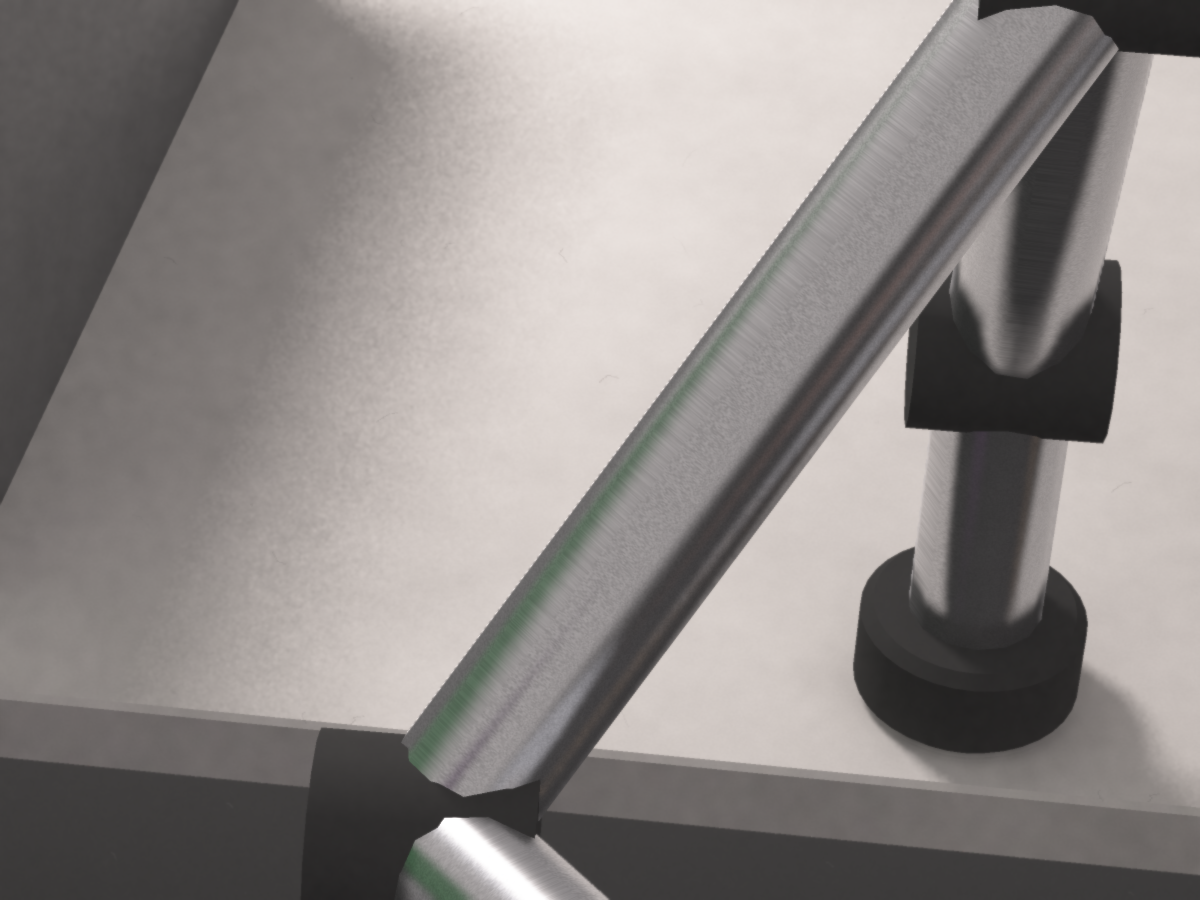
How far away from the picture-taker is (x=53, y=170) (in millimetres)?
1490

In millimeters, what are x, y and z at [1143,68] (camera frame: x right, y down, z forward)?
(148, -104, 1192)

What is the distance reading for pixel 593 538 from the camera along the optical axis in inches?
45.95

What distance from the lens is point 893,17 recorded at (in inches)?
68.88

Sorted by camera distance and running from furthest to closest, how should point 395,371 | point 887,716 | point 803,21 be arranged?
point 803,21, point 395,371, point 887,716

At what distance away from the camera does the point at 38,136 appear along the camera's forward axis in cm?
146.4

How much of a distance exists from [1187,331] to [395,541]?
1.031ft

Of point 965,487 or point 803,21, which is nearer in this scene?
point 965,487

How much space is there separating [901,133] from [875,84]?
1.854 feet

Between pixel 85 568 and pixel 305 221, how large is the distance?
209 mm

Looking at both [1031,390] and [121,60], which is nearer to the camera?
[1031,390]

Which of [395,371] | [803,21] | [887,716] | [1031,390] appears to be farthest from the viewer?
[803,21]

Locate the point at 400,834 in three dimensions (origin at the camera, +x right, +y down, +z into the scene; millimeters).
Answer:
(-53, 102, 1167)

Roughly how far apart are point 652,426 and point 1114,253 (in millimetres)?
504

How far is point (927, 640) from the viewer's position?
1.41 metres

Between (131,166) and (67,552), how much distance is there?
18.7 cm

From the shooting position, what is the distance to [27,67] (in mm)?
1435

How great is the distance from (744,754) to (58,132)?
31.8cm

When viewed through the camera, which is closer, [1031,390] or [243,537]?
[1031,390]

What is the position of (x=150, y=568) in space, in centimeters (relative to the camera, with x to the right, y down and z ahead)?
(-15.1, 4.0, 147.1)

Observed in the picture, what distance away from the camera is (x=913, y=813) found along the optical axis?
4.650 ft

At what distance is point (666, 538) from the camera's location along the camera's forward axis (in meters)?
1.16

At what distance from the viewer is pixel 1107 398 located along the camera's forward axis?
4.370 feet
